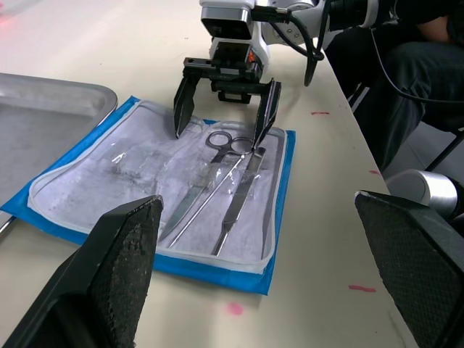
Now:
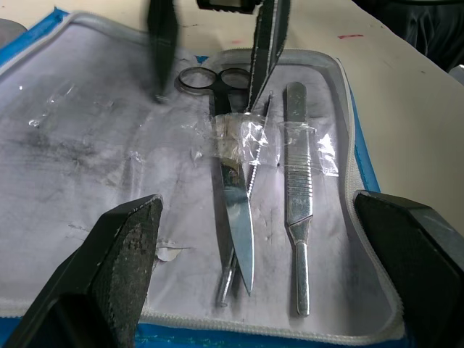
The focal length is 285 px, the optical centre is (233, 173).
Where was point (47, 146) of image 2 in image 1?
[119, 173]
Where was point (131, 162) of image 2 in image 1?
[157, 183]
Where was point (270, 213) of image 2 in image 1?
[219, 215]
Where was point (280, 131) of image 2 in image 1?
[239, 175]
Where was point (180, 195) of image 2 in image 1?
[178, 202]
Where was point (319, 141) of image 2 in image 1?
[258, 183]
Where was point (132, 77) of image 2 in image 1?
[167, 135]
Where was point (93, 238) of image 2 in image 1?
on the gripper
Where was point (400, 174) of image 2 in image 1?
[300, 206]
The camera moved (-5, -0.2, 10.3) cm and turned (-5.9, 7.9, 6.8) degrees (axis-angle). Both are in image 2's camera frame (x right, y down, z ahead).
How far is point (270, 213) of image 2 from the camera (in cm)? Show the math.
Same point in image 1: (219, 215)
Lens distortion: small
Corrected for the turn = (219, 215) rotated by (5.9, -7.9, -6.8) degrees = (183, 190)
Parallax in x = 183 − 270 = -87 px
Pixels from centre = 183 − 233 = -50 px
Depth = (focal length × move right − pixels from centre × move ahead) / parallax = (285 × (-5) − (-50) × 10.3) / (-87) = (-1425 − (-515)) / (-87) = -910 / (-87) = 10.5 cm
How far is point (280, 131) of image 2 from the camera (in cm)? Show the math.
Same point in image 1: (239, 175)
Lens distortion: small
Corrected for the turn = (239, 175) rotated by (5.9, -7.9, -6.8) degrees = (198, 147)
Parallax in x = 198 − 280 = -82 px
Pixels from centre = 198 − 233 = -35 px
Depth = (focal length × move right − pixels from centre × move ahead) / parallax = (285 × (-5) − (-35) × 10.3) / (-82) = (-1425 − (-360.5)) / (-82) = -1064.5 / (-82) = 13.0 cm
